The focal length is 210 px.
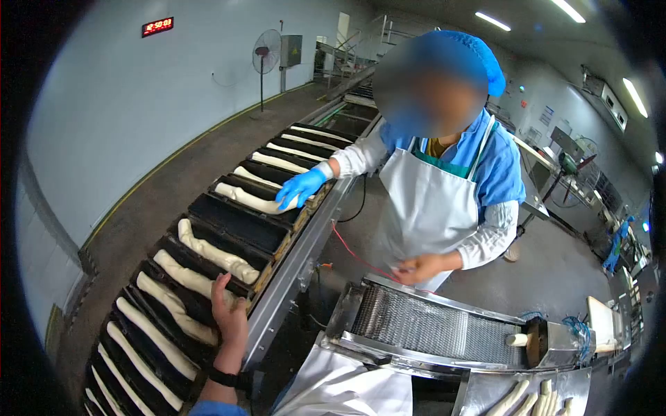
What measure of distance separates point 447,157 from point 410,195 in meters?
0.153

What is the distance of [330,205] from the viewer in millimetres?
757

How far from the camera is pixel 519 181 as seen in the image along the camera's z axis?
409mm

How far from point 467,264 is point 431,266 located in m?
0.100

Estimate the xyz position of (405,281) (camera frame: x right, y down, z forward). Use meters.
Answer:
(0.156, 0.158, 0.490)

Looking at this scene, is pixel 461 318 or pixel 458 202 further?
pixel 461 318

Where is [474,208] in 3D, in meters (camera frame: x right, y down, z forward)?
(0.360, -0.022, 0.497)

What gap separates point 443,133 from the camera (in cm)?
49.5

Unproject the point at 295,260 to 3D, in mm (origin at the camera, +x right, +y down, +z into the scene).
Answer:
(-130, 123, 586)

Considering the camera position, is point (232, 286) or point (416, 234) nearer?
point (232, 286)

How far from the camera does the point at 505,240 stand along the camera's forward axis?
0.443 meters

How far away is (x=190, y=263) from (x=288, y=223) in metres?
0.320

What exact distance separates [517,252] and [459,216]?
2111mm

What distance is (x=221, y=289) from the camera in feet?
1.167

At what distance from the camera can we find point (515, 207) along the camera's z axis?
430 mm

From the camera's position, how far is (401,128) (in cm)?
61.5

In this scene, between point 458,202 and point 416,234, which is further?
point 416,234

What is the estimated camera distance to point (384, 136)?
1.972 feet

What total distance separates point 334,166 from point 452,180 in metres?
0.365

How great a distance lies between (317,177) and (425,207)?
32.6 centimetres

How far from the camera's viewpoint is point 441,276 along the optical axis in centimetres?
83.7
